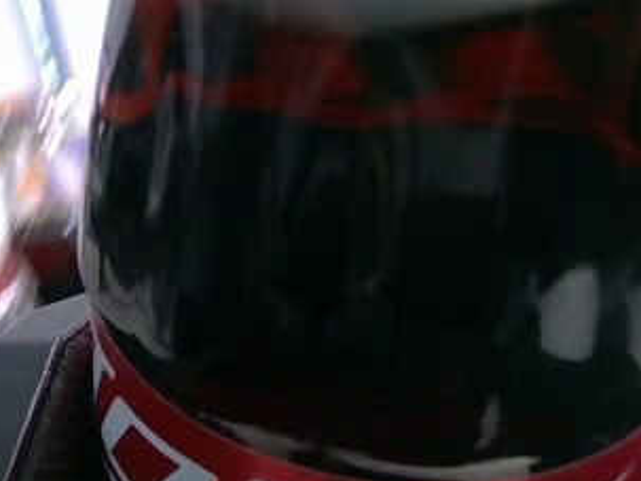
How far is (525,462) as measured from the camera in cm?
5.8

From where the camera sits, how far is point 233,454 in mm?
57

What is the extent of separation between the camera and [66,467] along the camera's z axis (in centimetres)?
6.6

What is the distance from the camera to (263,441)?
0.186 feet

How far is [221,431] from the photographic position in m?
0.057

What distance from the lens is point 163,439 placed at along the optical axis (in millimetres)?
60

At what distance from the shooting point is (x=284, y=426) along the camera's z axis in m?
0.056

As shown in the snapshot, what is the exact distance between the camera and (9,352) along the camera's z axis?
7.1cm
